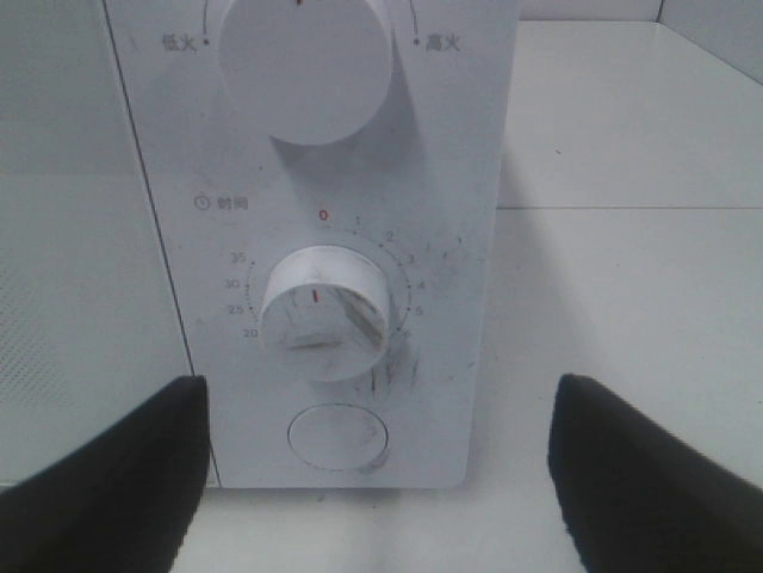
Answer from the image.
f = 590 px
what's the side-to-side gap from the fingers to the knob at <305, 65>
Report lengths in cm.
From here, 1.5 cm to the left.
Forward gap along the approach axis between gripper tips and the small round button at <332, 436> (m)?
Estimated 0.075 m.
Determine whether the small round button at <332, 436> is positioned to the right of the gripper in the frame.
No.
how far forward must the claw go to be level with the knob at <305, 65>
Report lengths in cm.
3.0 cm.
